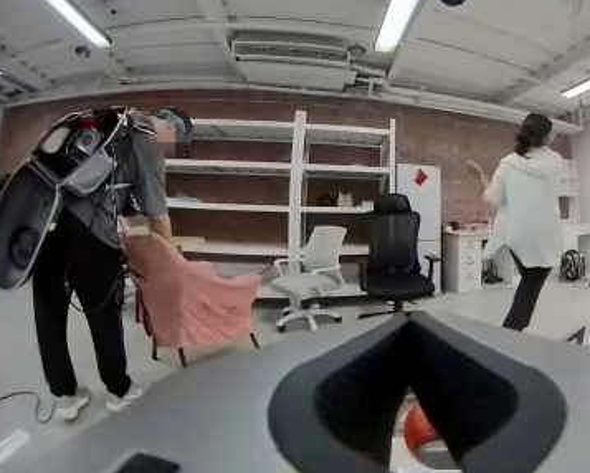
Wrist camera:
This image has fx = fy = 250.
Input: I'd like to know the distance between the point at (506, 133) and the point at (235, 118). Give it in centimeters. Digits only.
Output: 386.9
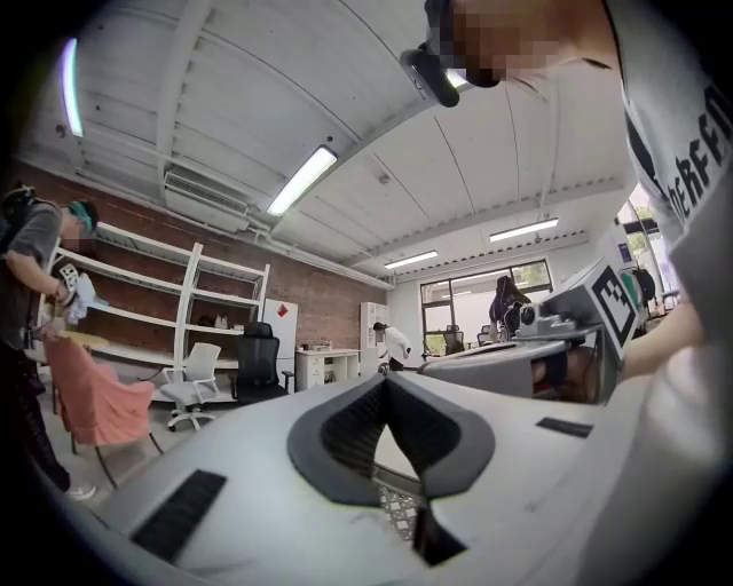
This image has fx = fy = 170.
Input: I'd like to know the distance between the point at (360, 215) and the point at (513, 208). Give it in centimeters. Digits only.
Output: 236.0
